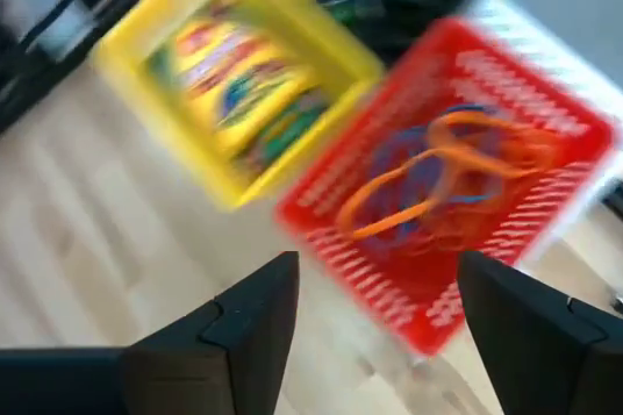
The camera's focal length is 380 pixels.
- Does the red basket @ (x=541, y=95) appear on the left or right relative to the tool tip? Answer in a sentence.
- To line up with the red basket @ (x=541, y=95), the gripper must shift right.
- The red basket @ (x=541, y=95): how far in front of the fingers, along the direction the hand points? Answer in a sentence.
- Along where the gripper points, the separation between its tips and the red basket @ (x=541, y=95) is 4.6 in.
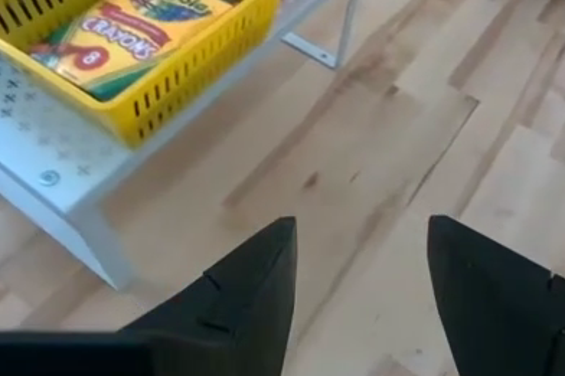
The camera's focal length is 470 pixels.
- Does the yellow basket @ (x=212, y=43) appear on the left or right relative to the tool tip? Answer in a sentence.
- To line up with the yellow basket @ (x=212, y=43), the gripper must shift left.
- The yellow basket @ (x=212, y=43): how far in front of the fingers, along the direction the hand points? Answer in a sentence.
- Along where the gripper points, the separation between its tips and the yellow basket @ (x=212, y=43) is 6.5 in.
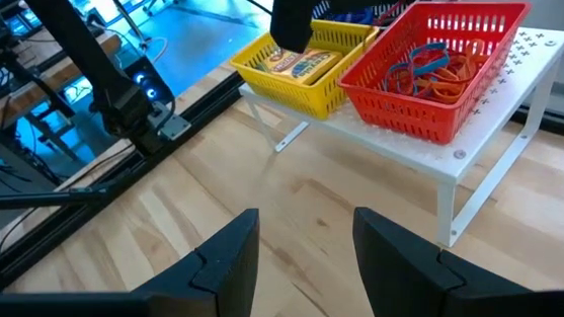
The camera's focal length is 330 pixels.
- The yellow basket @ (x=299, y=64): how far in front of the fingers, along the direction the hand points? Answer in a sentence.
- Along where the gripper points, the separation between its tips and the yellow basket @ (x=299, y=64) is 12.3 in.
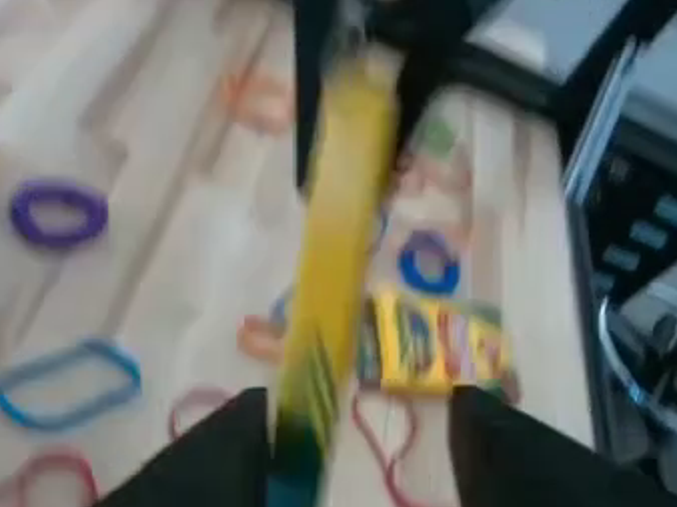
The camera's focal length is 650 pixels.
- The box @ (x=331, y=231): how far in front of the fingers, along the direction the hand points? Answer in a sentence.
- Along where the gripper points, the separation between its tips and the box @ (x=331, y=231) is 0.5 in.
